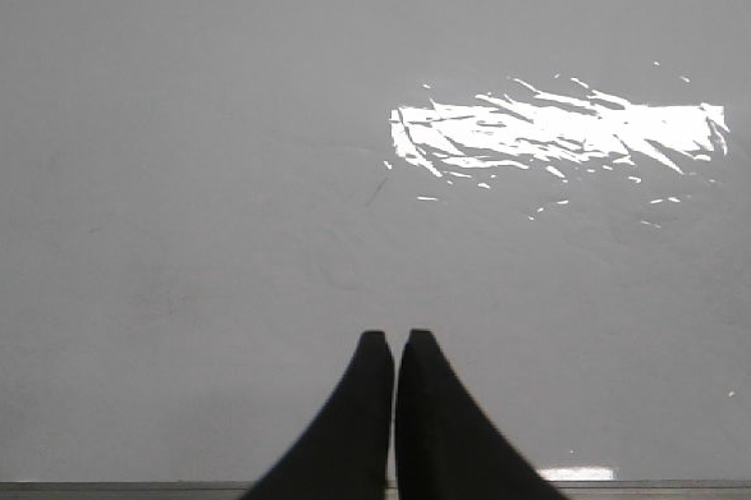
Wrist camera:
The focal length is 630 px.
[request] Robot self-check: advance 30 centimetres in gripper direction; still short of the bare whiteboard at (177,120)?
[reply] no
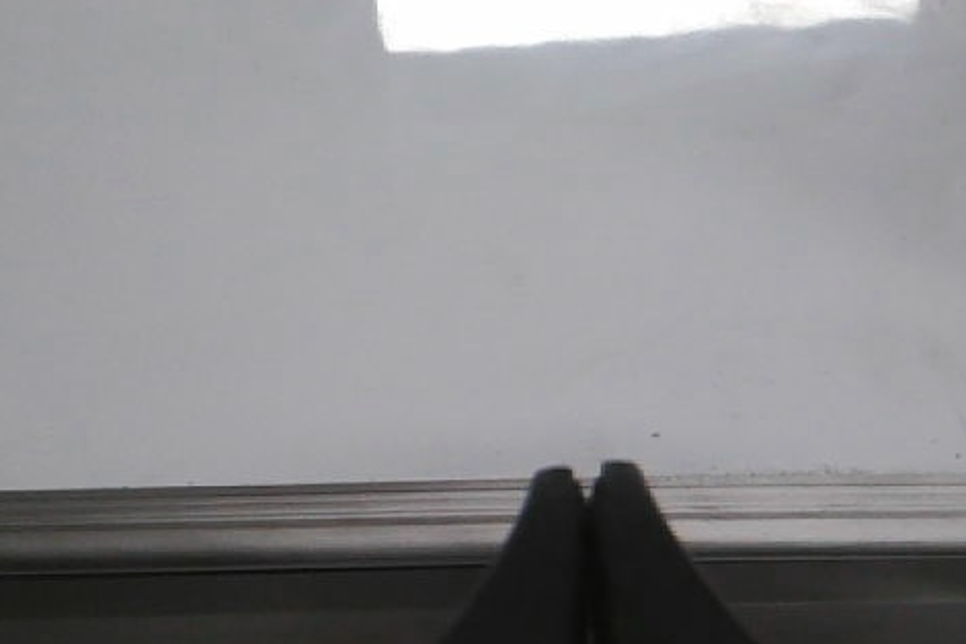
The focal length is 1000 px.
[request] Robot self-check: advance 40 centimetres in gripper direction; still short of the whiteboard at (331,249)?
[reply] no
